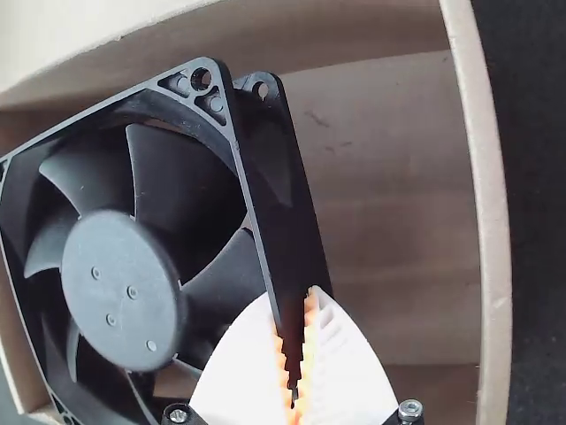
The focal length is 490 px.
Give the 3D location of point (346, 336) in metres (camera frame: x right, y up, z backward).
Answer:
(0.015, -0.029, -0.124)

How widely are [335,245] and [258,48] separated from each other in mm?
82

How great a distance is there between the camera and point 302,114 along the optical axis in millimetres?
184

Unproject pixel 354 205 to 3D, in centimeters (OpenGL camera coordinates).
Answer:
(2.4, 0.6, -18.2)

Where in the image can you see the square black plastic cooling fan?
(133, 293)

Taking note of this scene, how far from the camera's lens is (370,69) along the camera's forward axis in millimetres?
171

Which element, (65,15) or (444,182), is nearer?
(65,15)

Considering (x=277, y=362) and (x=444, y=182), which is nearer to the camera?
(x=277, y=362)

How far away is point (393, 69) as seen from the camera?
0.551 feet

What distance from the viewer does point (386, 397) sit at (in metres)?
0.10

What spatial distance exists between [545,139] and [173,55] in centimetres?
13.2

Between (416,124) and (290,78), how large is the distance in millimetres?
53

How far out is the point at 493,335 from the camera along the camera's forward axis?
89 mm

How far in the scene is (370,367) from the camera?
0.11 meters

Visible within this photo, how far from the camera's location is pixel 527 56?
6.01 inches

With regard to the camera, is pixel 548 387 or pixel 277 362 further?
pixel 548 387

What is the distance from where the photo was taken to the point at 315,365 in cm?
11.5

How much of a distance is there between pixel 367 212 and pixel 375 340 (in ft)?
0.17
